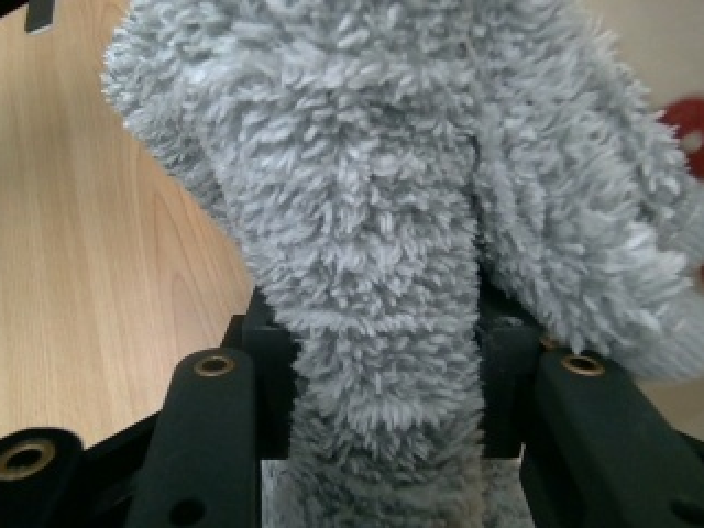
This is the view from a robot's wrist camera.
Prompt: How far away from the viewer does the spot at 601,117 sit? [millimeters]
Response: roughly 75 millimeters

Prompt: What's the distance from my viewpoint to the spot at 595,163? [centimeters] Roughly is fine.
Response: roughly 7 centimeters

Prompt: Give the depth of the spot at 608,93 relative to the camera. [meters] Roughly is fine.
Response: roughly 0.08 meters

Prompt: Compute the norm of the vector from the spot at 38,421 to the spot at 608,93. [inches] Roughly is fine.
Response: roughly 10 inches

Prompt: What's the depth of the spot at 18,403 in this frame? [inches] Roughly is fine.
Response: roughly 9 inches

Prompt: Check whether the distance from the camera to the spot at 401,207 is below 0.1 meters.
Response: yes

